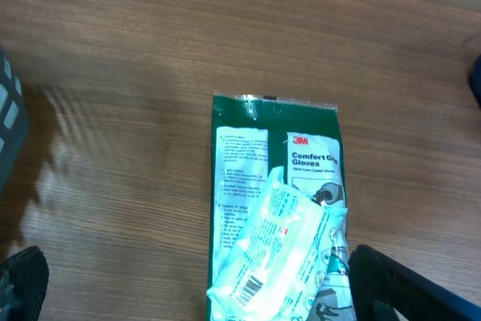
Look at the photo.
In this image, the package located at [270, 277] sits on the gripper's right.
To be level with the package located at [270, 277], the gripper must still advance 92 mm.
